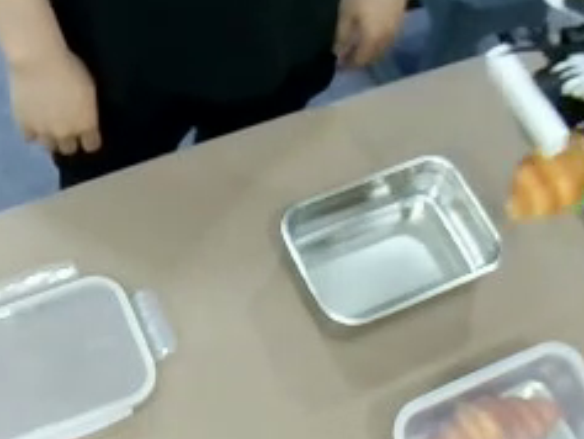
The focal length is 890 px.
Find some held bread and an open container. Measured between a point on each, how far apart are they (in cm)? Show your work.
Held bread: at (545, 176), depth ~ 61.2 cm
Open container: at (390, 237), depth ~ 84.1 cm
Offset in the image plane ~ 7.3 cm
Depth offset = 84.1 - 61.2 = 22.9 cm
Total distance = sqrt(offset in the image plane**2 + depth offset**2) = sqrt(7.3**2 + 22.9**2) = 24.0 cm
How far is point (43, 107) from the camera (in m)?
0.802
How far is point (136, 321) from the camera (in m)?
0.790
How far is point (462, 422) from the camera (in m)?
0.715
